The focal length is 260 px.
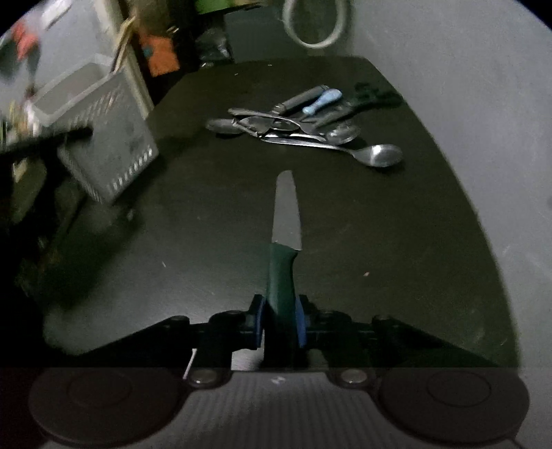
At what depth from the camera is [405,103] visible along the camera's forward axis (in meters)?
0.316

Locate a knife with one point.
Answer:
(285, 242)

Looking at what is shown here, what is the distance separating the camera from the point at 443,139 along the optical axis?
22.9 centimetres

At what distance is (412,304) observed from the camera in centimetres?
15.9

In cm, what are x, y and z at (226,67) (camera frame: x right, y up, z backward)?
(-12.6, 41.4, -50.3)

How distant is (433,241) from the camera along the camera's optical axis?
0.183 metres

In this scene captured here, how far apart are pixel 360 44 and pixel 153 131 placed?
0.539m

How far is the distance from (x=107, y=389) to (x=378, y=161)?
0.842 feet

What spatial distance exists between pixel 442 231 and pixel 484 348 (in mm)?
104

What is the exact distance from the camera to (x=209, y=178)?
26.0 centimetres

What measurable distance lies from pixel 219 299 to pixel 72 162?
230 mm

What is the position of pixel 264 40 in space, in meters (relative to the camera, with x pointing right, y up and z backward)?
(-0.068, 0.939, -0.932)

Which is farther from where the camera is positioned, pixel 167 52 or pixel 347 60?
pixel 167 52

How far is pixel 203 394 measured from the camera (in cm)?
4.7

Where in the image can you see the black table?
[380,259]

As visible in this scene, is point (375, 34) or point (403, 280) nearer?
point (403, 280)

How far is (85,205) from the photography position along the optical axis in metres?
0.277

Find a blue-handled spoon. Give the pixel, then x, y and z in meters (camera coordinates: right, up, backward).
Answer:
(324,101), at (0.065, 0.201, -0.328)

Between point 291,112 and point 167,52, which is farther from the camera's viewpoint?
point 167,52

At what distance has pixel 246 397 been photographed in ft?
0.155
